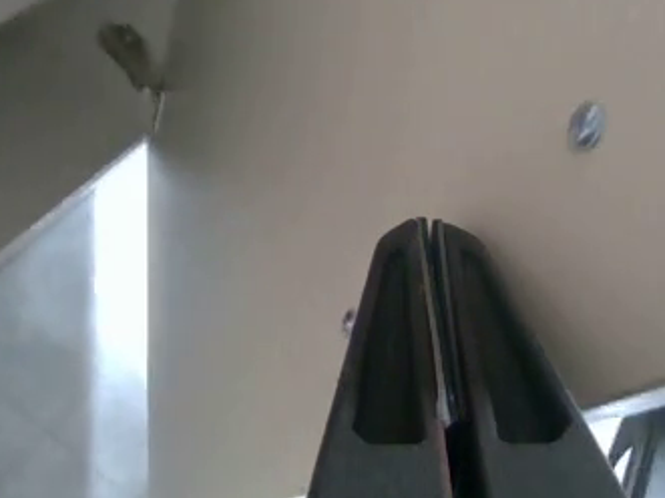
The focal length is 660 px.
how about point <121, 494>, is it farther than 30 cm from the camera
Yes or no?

Yes.

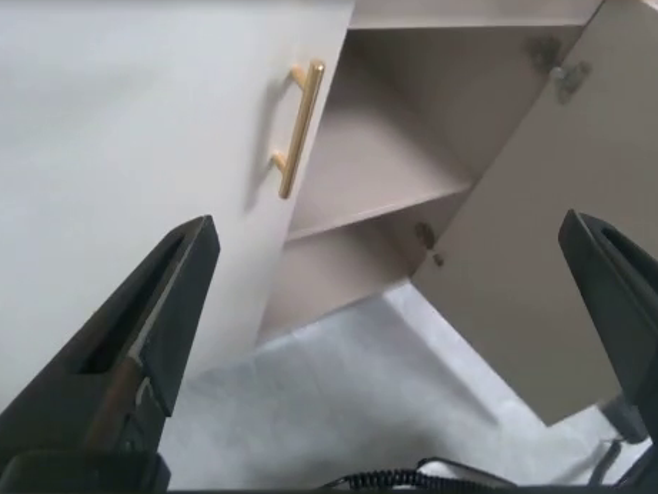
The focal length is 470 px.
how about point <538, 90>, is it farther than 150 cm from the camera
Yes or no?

No.

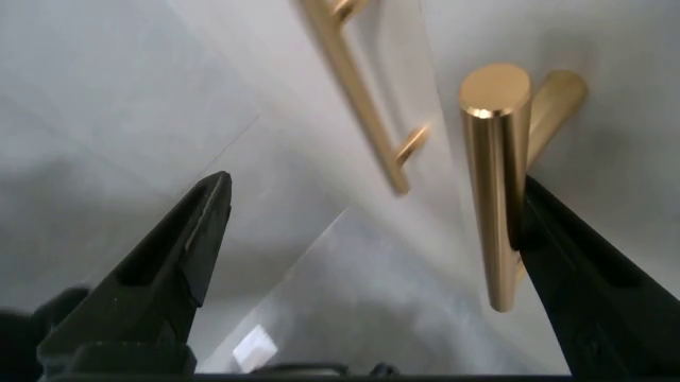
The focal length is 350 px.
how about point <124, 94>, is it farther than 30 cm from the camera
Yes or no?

Yes.

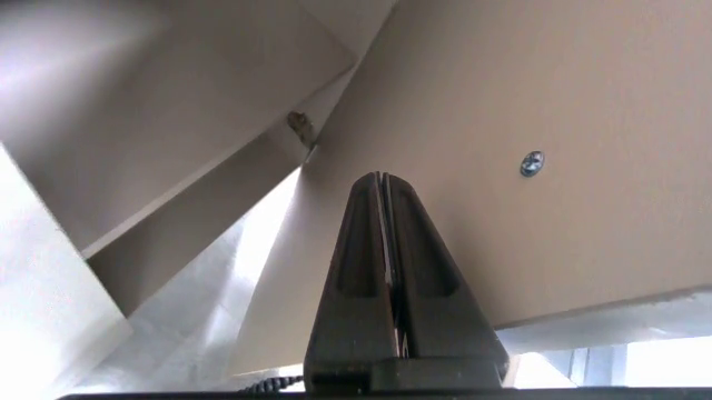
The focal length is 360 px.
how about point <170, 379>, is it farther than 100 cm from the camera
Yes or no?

No.

